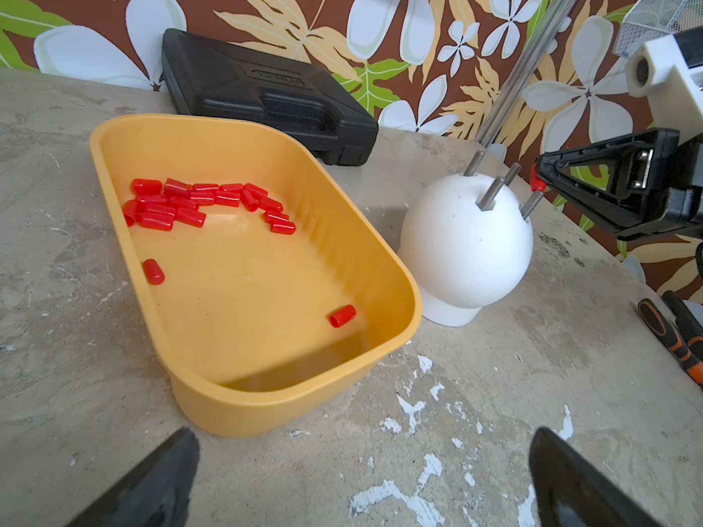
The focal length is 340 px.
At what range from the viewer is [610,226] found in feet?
0.865

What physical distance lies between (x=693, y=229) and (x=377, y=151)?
0.414 metres

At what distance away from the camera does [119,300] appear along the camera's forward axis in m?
0.231

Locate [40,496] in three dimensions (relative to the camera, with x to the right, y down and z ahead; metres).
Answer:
(-0.136, 0.096, 0.158)

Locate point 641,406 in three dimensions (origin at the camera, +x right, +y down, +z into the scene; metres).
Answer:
(0.301, 0.139, 0.340)

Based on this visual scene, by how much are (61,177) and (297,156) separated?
7.47 inches

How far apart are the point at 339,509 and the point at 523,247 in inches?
8.33

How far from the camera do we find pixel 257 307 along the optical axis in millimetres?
259

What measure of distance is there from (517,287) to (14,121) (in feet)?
1.754

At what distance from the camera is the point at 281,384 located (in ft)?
0.739

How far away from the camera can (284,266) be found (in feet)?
0.974

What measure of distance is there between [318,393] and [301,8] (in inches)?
20.19

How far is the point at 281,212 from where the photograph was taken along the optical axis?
34.0 cm

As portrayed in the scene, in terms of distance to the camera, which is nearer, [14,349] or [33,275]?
[14,349]

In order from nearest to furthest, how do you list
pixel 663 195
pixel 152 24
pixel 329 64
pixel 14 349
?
pixel 14 349
pixel 663 195
pixel 152 24
pixel 329 64

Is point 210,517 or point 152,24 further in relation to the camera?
point 152,24

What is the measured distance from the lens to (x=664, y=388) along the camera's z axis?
0.376 m

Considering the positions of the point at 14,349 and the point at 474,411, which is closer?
the point at 14,349

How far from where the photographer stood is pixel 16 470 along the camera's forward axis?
0.161 meters

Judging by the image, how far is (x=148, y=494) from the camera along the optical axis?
3.07 inches

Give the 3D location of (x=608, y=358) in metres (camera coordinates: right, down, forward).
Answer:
(0.295, 0.102, 0.377)

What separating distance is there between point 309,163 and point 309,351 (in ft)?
0.524

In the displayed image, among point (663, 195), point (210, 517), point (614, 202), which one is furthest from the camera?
point (614, 202)
